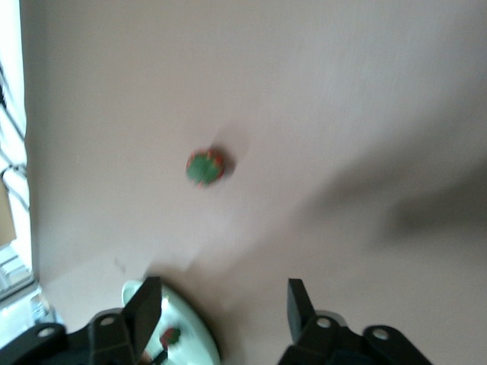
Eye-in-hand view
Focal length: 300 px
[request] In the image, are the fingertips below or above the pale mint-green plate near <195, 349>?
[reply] above
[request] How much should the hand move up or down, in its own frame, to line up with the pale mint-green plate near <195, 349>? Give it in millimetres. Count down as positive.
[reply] 186
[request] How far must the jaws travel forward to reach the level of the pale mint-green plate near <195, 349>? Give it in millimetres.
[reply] 205
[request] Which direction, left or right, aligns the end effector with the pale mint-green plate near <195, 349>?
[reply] left
